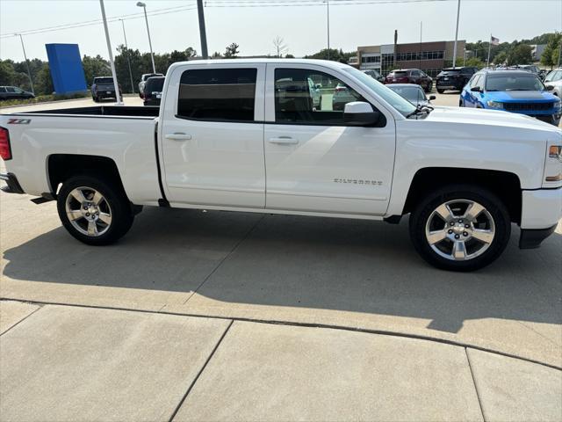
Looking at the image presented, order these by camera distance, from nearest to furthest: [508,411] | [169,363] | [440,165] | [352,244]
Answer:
[508,411]
[169,363]
[440,165]
[352,244]

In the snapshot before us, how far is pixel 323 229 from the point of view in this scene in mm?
5652

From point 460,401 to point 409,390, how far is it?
0.92 ft

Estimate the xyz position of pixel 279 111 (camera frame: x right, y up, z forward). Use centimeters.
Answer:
(-1, 97, 454)

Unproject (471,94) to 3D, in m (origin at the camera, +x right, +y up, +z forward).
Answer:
(5.10, 3.12, 12.45)

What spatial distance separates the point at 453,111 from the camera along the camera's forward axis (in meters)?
4.89

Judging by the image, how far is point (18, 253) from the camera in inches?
205

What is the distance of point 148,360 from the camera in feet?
10.2

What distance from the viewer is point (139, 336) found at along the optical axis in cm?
340

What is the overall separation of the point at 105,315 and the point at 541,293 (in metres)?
3.63

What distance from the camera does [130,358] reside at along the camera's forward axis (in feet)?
10.3

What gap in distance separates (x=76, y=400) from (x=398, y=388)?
190cm

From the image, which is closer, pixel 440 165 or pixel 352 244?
pixel 440 165

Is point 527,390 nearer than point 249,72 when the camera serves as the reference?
Yes

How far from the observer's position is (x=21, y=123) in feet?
16.8

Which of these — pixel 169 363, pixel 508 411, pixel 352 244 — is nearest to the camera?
pixel 508 411

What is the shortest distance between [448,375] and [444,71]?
1228 inches

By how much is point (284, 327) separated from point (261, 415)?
3.01 ft

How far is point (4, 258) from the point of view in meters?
5.08

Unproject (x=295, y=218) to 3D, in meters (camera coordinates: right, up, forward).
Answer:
(0.19, -0.10, 6.17)

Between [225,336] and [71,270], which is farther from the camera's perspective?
[71,270]

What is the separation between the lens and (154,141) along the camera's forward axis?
15.6 feet

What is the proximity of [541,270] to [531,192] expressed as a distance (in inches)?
34.3
